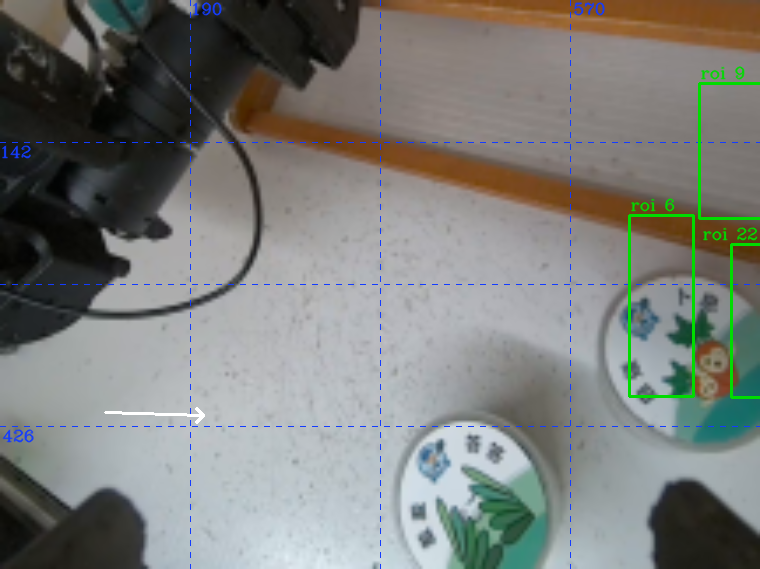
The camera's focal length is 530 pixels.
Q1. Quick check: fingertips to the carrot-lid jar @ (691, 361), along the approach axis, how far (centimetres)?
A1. 14.0 centimeters

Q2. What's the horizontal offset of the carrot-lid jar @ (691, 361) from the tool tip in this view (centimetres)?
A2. right 14.7 centimeters

